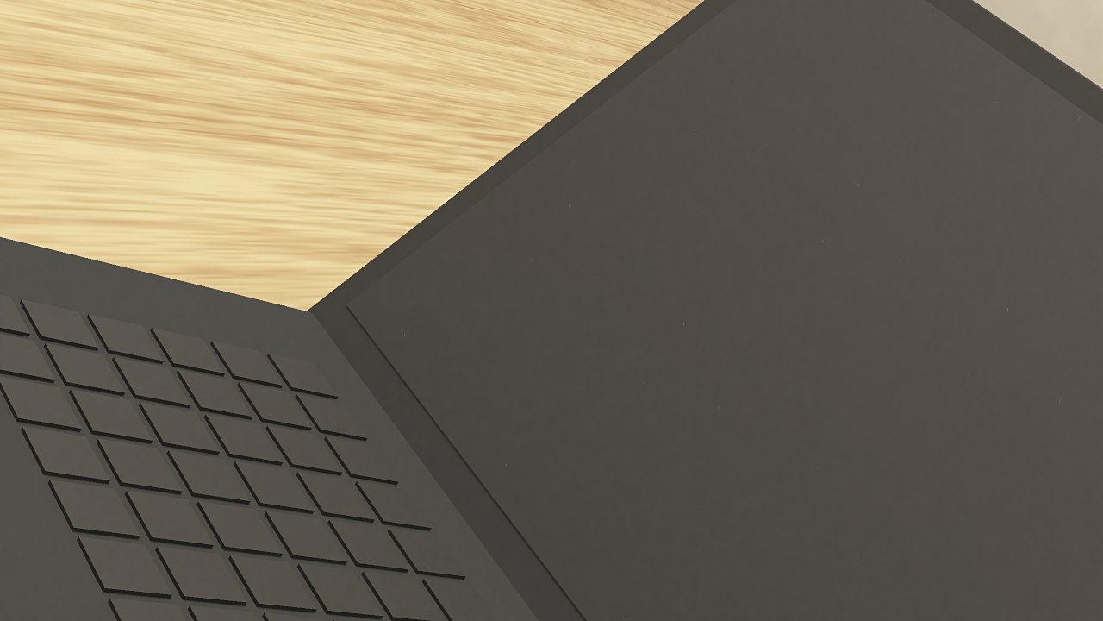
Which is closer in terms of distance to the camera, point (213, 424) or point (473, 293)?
point (213, 424)

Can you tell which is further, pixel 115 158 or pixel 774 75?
pixel 115 158

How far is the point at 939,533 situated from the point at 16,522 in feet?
0.683

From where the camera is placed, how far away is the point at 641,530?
18.06 inches

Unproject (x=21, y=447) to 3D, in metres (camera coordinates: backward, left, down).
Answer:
(-0.394, 0.115, 0.030)

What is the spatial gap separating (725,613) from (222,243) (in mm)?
233

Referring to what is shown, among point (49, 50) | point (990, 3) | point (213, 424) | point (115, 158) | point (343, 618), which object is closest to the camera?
point (343, 618)

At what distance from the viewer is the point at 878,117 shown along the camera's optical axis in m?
0.506

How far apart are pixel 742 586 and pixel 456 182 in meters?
0.388

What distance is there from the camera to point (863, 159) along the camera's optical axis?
49.9 centimetres

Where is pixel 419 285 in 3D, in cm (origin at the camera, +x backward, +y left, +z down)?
(-53.6, 3.9, -0.7)

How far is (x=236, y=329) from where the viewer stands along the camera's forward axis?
50.7cm

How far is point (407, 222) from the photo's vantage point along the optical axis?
0.711 m

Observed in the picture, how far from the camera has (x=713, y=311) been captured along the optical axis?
1.605ft

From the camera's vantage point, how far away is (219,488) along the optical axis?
0.423 metres

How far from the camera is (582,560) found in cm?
46.0

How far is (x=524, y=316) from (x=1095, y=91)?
0.167 meters

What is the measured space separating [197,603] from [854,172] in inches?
8.68

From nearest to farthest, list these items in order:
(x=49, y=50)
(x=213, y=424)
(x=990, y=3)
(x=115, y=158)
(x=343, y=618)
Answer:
(x=343, y=618) → (x=213, y=424) → (x=115, y=158) → (x=49, y=50) → (x=990, y=3)

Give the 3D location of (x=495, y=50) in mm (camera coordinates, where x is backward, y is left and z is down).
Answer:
(-1079, 34, -154)

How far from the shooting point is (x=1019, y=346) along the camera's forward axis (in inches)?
17.61

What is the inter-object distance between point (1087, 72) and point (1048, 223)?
2.711 m

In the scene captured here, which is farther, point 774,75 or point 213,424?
point 774,75
